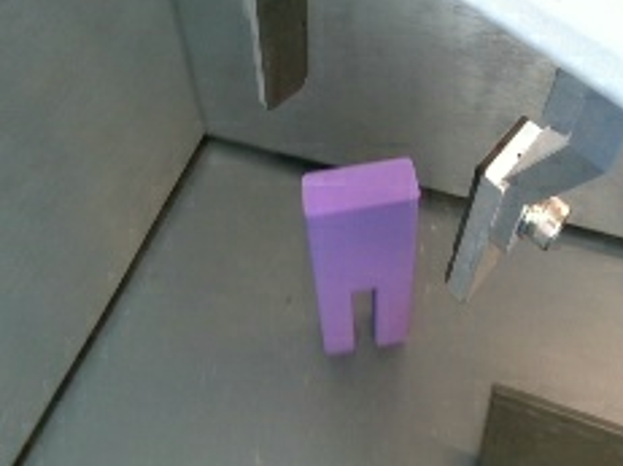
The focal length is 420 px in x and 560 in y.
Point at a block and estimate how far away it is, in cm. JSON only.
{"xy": [362, 219], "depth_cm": 19.4}
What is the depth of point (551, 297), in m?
0.276
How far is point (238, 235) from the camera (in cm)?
31.8
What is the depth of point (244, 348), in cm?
27.3
